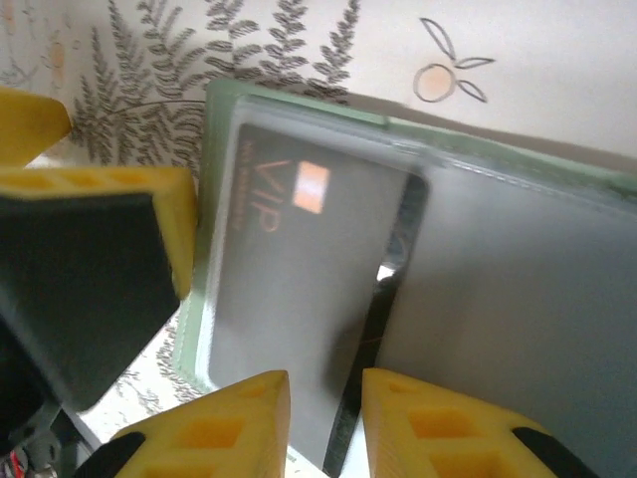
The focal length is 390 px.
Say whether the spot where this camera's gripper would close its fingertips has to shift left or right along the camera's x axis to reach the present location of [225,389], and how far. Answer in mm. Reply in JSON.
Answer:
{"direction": "left", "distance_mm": 21}

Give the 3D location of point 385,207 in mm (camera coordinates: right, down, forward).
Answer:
(15, -7, 91)

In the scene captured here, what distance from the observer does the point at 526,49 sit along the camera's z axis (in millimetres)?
72

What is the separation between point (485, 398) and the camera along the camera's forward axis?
3.34 inches

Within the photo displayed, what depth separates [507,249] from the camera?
0.08 m

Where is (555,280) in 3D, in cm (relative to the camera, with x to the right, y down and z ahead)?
(4.5, 0.8, 7.4)

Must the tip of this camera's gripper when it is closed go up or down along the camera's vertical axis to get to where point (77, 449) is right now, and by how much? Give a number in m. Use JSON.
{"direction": "down", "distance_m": 0.094}

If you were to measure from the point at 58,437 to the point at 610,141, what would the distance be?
29.7 cm

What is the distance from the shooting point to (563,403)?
7.6 cm

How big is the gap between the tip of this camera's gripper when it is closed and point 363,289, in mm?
25

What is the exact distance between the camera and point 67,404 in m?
0.09

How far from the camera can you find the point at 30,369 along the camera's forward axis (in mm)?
87

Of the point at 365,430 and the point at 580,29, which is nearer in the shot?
the point at 580,29

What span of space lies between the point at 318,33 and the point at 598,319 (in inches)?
3.47

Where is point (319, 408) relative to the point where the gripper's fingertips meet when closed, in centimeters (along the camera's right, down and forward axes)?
(-0.2, 1.4, 2.0)

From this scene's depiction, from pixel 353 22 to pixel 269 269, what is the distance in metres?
0.07

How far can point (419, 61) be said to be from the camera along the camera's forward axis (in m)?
0.08

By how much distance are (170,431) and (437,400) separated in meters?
0.05

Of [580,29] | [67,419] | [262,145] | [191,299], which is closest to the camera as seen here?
[580,29]

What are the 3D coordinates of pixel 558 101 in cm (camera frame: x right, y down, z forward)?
(4.3, -2.5, 7.0)

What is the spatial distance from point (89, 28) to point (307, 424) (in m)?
0.17

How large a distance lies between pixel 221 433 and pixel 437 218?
61mm

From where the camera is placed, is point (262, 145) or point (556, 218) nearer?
point (556, 218)

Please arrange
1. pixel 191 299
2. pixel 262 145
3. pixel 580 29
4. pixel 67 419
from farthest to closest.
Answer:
pixel 67 419 → pixel 191 299 → pixel 262 145 → pixel 580 29

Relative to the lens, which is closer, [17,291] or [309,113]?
[17,291]

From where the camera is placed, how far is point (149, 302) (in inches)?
3.96

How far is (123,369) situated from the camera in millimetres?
102
